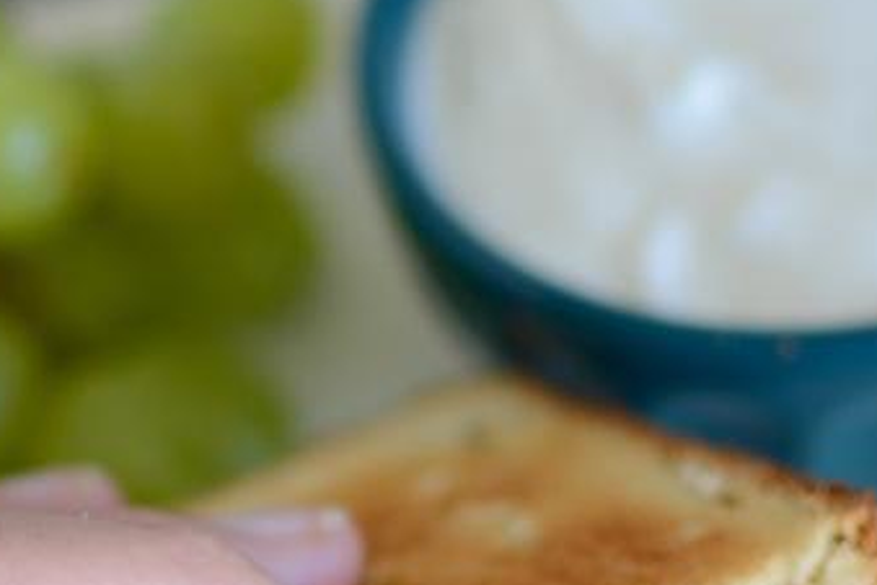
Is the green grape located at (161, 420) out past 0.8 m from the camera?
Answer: Nope
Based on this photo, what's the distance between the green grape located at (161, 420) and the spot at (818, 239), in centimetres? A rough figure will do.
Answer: Close to 8 cm.
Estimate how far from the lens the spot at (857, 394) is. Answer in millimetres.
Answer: Around 438 mm.
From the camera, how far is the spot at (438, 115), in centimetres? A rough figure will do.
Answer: The spot at (438, 115) sits about 48 cm away.
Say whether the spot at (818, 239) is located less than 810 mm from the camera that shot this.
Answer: Yep
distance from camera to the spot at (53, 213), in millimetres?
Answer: Looks like 488 mm.
